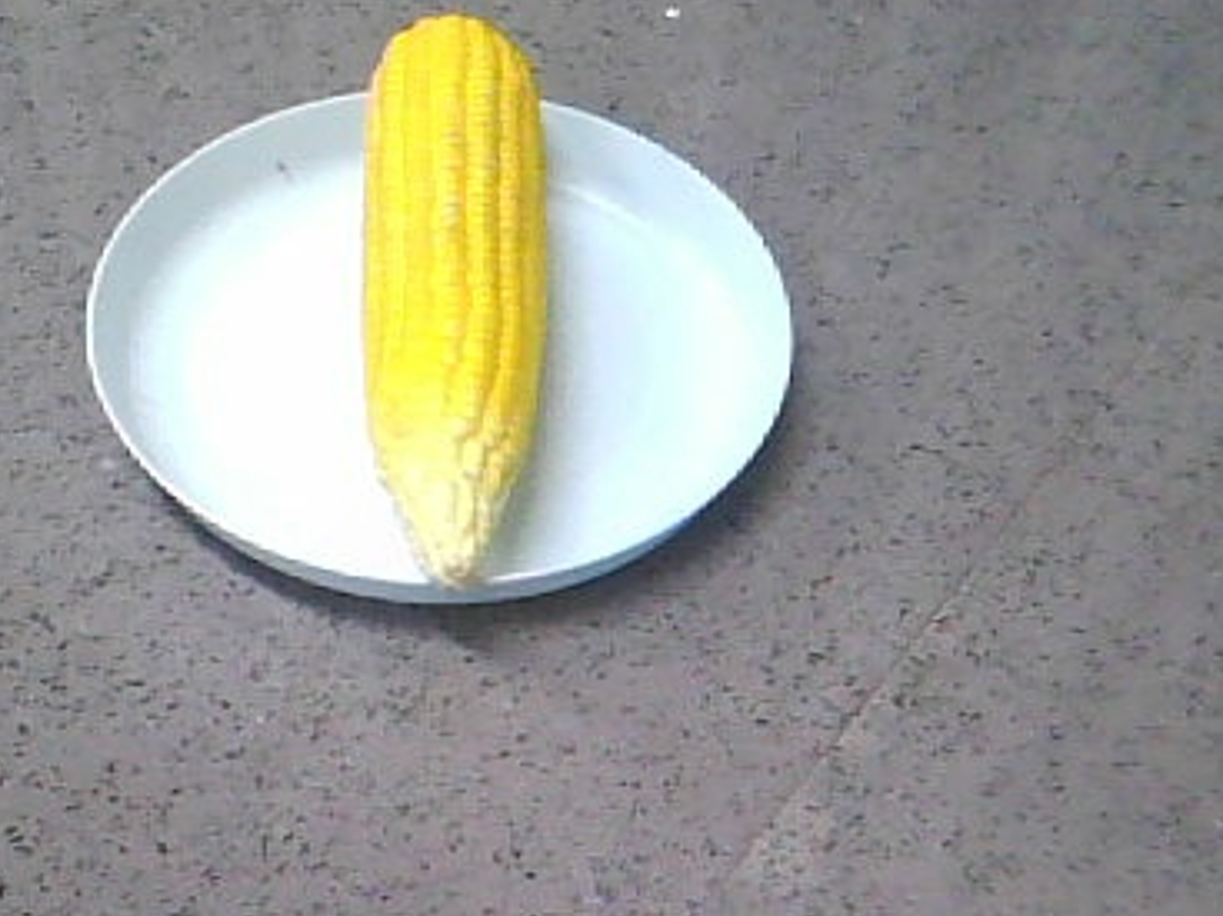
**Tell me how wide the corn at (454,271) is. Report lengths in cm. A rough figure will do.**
5 cm

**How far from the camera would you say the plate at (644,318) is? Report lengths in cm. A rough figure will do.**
46 cm

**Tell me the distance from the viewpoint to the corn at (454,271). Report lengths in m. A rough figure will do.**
0.40 m

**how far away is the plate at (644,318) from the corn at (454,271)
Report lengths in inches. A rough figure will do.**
3 in

